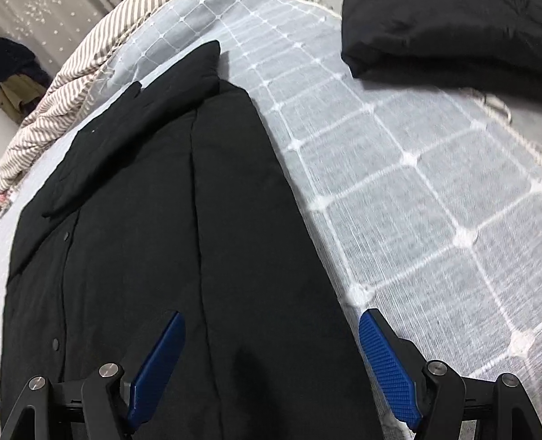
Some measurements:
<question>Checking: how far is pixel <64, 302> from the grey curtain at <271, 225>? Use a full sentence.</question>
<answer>I can't spot any grey curtain.</answer>
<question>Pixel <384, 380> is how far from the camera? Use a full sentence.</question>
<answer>The range from the camera to pixel <384, 380> is 7.8cm.</answer>
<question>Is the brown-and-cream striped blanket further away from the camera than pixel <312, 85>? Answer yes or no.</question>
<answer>Yes</answer>
